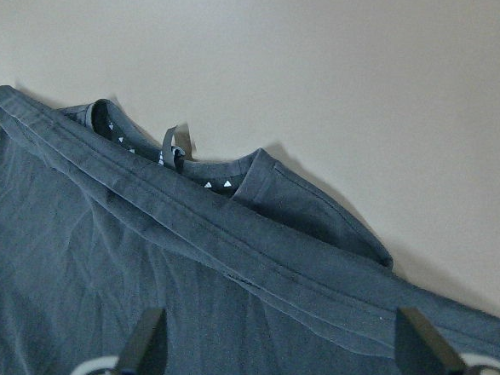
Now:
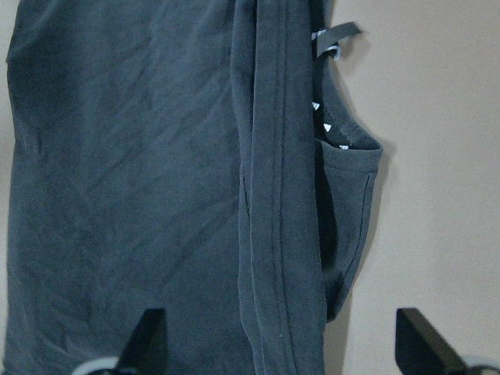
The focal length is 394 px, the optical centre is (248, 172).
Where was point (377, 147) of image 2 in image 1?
moved
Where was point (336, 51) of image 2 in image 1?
moved
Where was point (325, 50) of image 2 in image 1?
moved
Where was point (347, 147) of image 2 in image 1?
moved
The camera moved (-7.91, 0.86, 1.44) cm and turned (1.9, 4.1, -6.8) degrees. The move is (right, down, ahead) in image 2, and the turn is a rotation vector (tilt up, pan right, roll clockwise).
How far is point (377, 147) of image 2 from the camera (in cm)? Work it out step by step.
In image 1: it moved, so can't triangulate
Estimated depth ≈ 28.6 cm
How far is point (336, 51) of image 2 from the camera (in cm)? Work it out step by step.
In image 1: it moved, so can't triangulate
Estimated depth ≈ 32.0 cm
